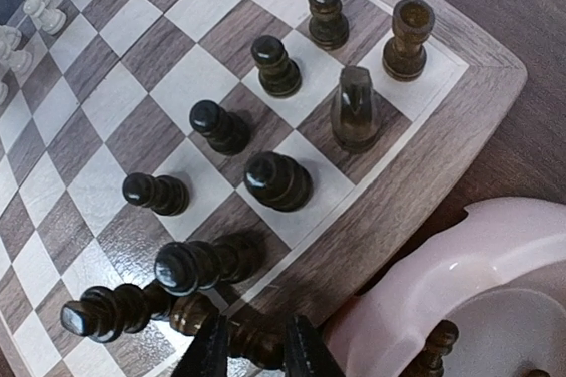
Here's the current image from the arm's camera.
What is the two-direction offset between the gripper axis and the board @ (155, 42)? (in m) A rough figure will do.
You'd move 0.05 m to the left and 0.07 m up.
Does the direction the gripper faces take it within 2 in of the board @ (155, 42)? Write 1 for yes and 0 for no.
0
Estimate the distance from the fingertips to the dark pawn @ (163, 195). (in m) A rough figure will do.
My estimate: 0.06 m.
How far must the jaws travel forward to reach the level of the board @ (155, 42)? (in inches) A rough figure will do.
The board @ (155, 42) is 4 in ahead.
